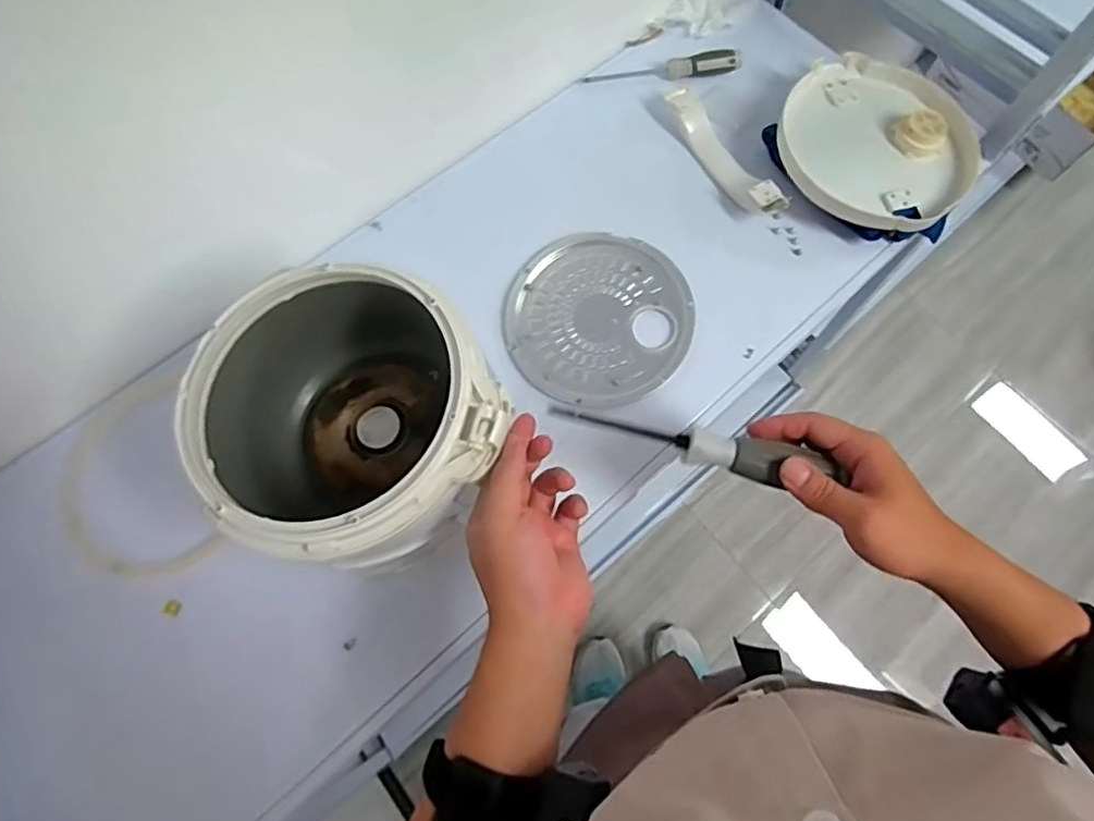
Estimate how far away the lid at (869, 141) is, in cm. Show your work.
Opposite edges: (786, 97), (965, 194)
Real span ≈ 22.0 cm
Span in pixels = sqrt((965 - 786)^2 + (194 - 97)^2) = 204 px
Focal length ≈ 640 px
Distance = focal length * real span / span in pixels = 640 * 22.0 / 204 = 69.0 cm
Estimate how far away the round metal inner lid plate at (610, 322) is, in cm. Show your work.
Opposite edges: (501, 321), (696, 321)
Real span ≈ 19.6 cm
Span in pixels = 696 - 501 = 195 px
Distance = focal length * real span / span in pixels = 640 * 19.6 / 195 = 64.3 cm
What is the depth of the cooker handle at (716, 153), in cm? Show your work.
Opposite edges: (666, 95), (772, 214)
Real span ≈ 17.5 cm
Span in pixels = sqrt((772 - 666)^2 + (214 - 95)^2) = 159 px
Distance = focal length * real span / span in pixels = 640 * 17.5 / 159 = 70.4 cm
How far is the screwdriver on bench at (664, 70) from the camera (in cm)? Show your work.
Opposite edges: (580, 83), (741, 56)
Real span ≈ 19.6 cm
Span in pixels = sqrt((741 - 580)^2 + (83 - 56)^2) = 163 px
Distance = focal length * real span / span in pixels = 640 * 19.6 / 163 = 77.0 cm
